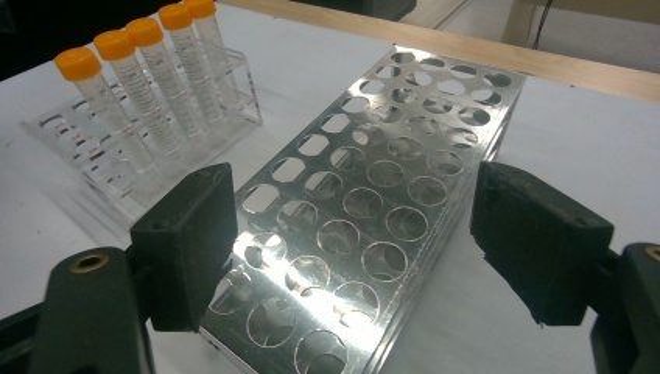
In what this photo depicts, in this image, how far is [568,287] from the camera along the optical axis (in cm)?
6.6

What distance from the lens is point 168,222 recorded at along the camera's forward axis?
7.1 centimetres

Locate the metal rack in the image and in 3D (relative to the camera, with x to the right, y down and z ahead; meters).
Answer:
(374,179), at (0.023, -0.004, 0.178)

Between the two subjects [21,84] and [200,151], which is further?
[21,84]

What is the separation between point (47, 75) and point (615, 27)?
2502 millimetres

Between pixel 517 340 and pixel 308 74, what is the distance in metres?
0.328

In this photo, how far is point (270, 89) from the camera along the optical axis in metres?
0.380

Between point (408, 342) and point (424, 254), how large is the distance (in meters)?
0.075

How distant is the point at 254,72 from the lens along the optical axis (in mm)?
407

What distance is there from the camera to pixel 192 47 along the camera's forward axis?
252 millimetres

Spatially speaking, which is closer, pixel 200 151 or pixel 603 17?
pixel 200 151

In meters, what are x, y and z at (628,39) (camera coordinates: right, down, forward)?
(1.546, -0.762, 1.746)

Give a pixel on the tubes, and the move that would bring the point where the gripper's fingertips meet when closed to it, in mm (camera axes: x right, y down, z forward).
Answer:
(157, 75), offset (-132, -86, 130)

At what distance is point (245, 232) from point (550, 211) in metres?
0.128

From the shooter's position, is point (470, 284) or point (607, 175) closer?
point (470, 284)

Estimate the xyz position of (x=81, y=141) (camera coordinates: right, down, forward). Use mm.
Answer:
(-170, -31, 230)

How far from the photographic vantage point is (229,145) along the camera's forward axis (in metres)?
0.317

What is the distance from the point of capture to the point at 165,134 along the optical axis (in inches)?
10.27

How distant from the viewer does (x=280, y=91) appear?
0.376 metres
